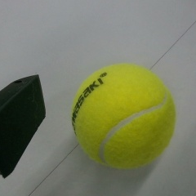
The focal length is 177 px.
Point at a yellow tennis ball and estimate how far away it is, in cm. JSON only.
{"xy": [125, 115], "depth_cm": 8.6}
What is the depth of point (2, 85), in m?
0.146
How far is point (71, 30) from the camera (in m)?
0.172
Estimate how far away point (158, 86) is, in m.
0.097
